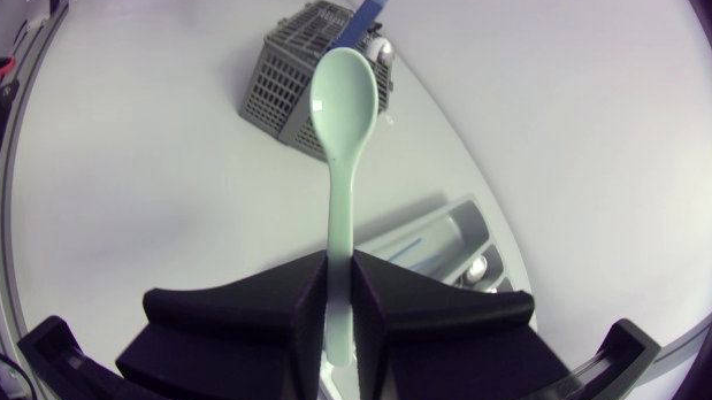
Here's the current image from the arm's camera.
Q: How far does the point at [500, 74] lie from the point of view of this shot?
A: roughly 20.9 in
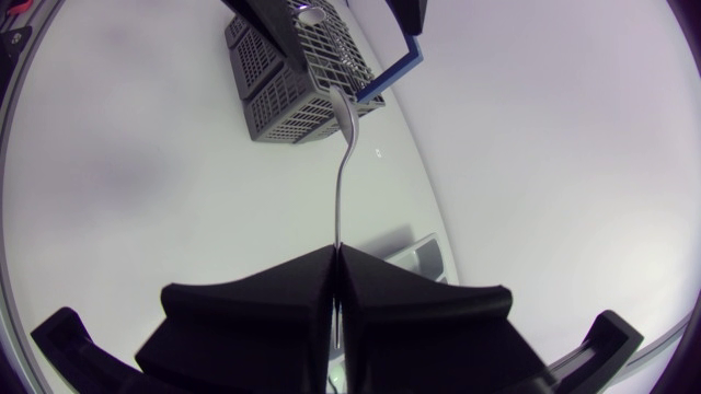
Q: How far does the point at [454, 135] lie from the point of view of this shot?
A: roughly 26.6 in
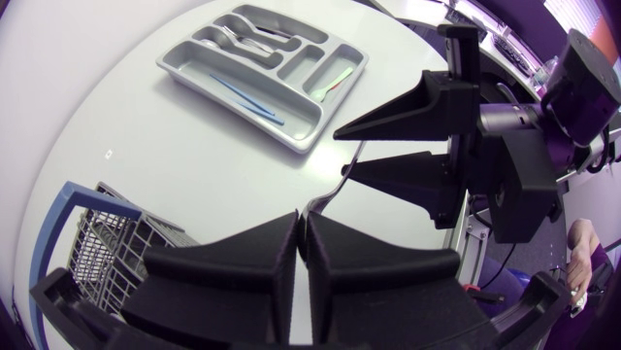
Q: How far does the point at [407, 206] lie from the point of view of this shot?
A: roughly 12.6 in
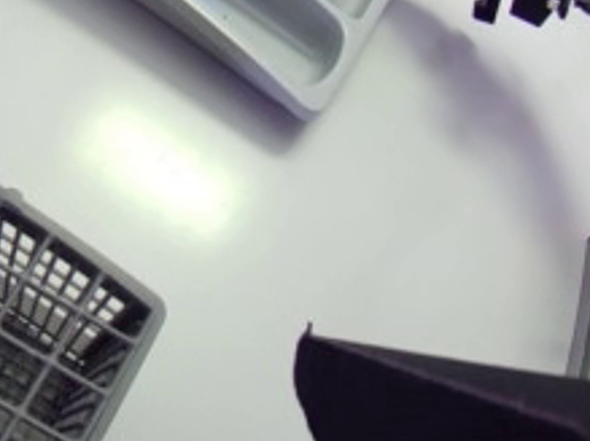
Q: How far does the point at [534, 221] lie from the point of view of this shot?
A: roughly 18.7 in
